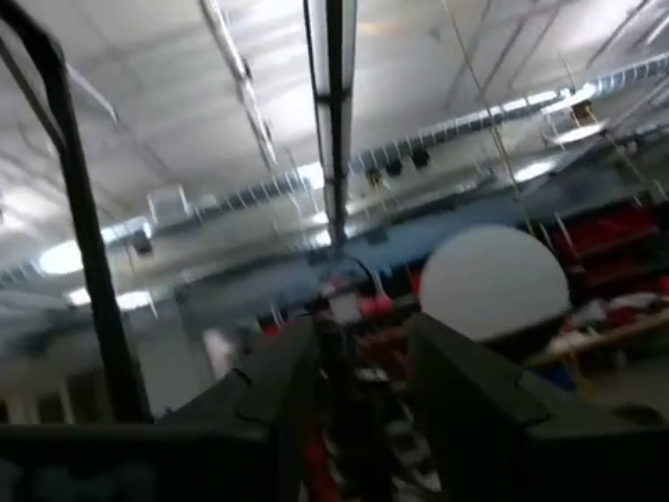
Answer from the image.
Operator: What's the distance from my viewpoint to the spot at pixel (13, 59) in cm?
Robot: 83 centimetres
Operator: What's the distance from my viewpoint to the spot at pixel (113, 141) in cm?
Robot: 263 centimetres
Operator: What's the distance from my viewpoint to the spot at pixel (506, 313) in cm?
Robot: 58 centimetres
